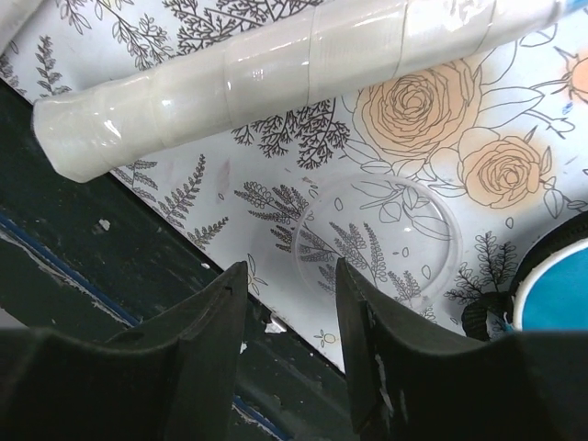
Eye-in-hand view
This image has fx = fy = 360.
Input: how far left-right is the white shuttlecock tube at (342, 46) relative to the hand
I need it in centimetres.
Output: right: 1.5
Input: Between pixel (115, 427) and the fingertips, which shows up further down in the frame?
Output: pixel (115, 427)
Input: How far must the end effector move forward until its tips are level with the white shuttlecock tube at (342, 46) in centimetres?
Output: 2.0
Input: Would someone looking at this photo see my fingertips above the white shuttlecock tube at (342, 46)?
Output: no
